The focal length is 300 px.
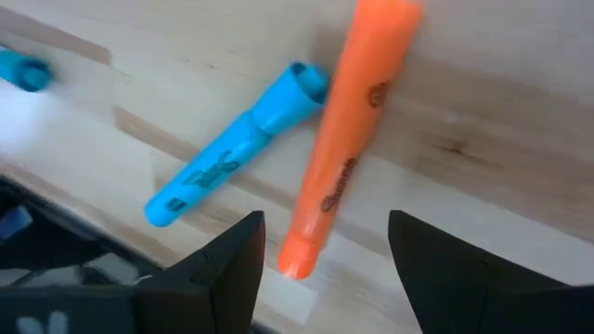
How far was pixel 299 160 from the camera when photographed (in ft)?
0.426

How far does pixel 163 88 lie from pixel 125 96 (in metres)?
0.028

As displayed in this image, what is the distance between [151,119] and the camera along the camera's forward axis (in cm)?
15.3

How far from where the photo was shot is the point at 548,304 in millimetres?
46

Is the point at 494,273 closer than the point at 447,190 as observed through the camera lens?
Yes

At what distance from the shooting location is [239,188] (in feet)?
0.494

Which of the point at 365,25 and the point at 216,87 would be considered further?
the point at 216,87

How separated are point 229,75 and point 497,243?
12.3cm

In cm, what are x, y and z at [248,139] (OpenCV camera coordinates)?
(-1.9, -1.1, 11.4)

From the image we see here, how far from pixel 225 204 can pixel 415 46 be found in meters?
0.115

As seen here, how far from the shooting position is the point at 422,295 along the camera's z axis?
0.083m

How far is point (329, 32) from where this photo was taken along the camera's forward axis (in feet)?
0.334

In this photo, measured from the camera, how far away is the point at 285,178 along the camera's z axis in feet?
0.448

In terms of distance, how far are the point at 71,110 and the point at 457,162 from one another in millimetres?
205

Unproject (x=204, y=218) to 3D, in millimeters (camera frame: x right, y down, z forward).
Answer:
(-53, 28, 172)

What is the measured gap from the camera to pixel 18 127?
20.7cm

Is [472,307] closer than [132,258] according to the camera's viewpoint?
Yes

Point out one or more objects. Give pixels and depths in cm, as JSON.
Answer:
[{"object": "orange marker", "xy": [348, 139], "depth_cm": 10.1}, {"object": "light blue marker", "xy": [232, 158], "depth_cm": 12.0}]
